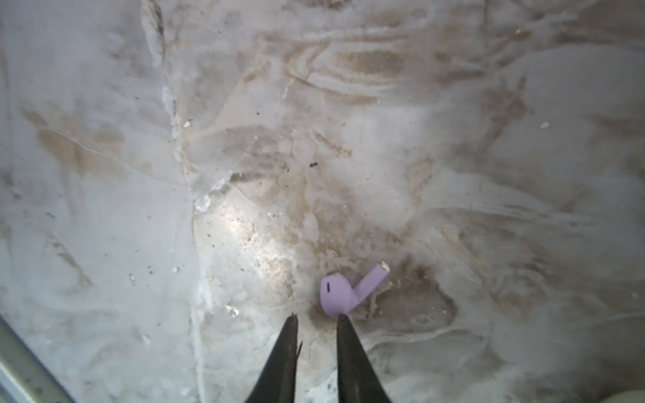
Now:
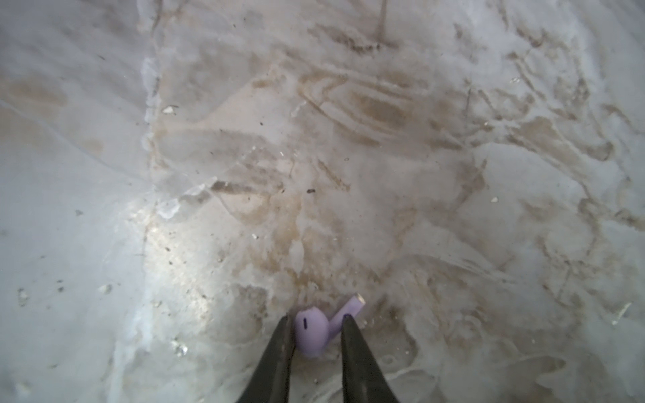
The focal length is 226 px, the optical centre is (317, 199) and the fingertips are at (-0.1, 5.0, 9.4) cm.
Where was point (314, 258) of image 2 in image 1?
[328, 227]
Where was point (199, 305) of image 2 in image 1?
[240, 277]
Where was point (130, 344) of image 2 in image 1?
[200, 309]
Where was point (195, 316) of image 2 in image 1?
[238, 286]
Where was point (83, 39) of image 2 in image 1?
[123, 88]
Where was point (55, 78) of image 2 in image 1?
[114, 124]
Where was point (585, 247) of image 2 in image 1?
out of view
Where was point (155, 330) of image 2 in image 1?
[214, 298]
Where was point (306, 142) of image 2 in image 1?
[300, 118]
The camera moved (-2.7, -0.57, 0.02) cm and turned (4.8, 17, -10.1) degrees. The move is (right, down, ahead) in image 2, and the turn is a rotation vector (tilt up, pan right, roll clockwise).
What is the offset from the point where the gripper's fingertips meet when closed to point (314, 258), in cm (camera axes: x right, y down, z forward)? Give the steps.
Match in image 1: (328, 227)
Lens distortion: small
Corrected for the turn = (328, 227) rotated by (-4.8, -17, 10.1) degrees = (253, 243)
Disparity in x = 253 - 314 = -61 px
Pixels from centre = 253 - 317 = -64 px
Depth = (focal length * move right - pixels from centre * move ahead) / disparity = (226 * (-2.7) - (-64) * 0.02) / (-61) = (-610.2 - (-1.28)) / (-61) = -608.92 / (-61) = 10.0 cm
Right of the camera ~ -0.1 cm
Down from the camera ~ 2.4 cm
Offset = (right, down, depth) - fingertips = (-0.1, 2.4, 10.0) - (-0.1, 5.0, 9.4) = (0.0, -2.6, 0.6) cm
Would the fingertips close on that exact spot? no
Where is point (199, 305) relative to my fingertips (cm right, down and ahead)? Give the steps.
Match in image 1: (240, 277)
Lens distortion: small
Corrected for the turn = (240, 277) rotated by (-4.8, -17, 10.1) degrees = (131, 291)
Disparity in x = 131 - 199 = -68 px
Pixels from centre = 131 - 317 = -186 px
Depth = (focal length * move right - pixels from centre * move ahead) / disparity = (226 * (-2.7) - (-186) * 0.02) / (-68) = (-610.2 - (-3.72)) / (-68) = -606.48 / (-68) = 8.9 cm
Right of the camera ~ -4.7 cm
Down from the camera ~ 3.9 cm
Offset = (right, down, depth) - fingertips = (-4.7, 3.9, 8.9) - (-0.1, 5.0, 9.4) = (-4.6, -1.1, -0.5) cm
Would the fingertips close on that exact spot? maybe
